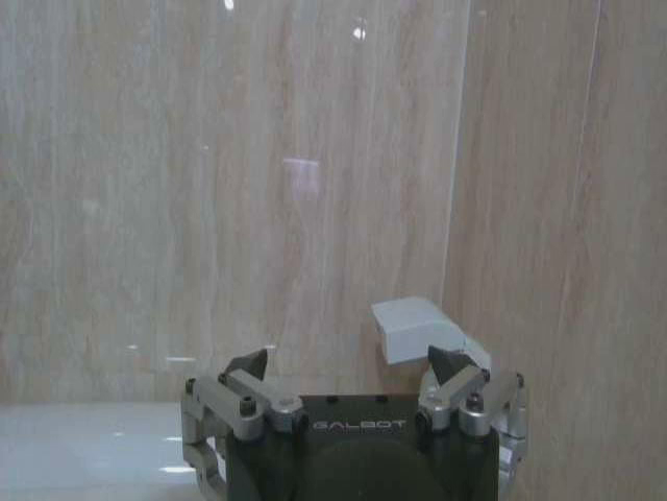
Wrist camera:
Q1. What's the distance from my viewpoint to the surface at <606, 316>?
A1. 261 millimeters.

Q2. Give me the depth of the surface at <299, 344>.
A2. 455 millimeters.

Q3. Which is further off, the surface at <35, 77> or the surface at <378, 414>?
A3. The surface at <35, 77>.

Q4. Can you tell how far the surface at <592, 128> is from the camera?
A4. 281 millimeters.

